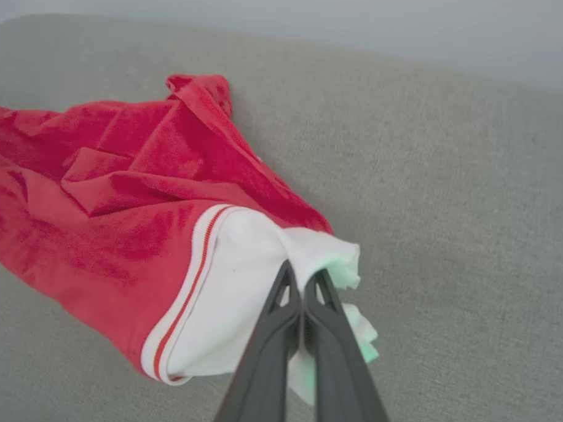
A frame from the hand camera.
Prompt: distance from camera to the garment near (106, 196)? Answer in centimetres. Reply in plain English.
Response: Roughly 20.9 cm from the viewpoint.

Prompt: From the camera, how far is the spot at pixel (112, 362)? Answer in centimetres. Reply in plain English.
Response: It's 25.1 cm away.

Prompt: depth from camera for the spot at pixel (196, 153)
Answer in centimetres. Reply in plain English.
Response: Somewhere near 24.9 cm.

Prompt: Camera-to-spot at pixel (453, 249) range? Answer in centimetres. Reply in plain English.
Response: 22.6 cm from the camera.

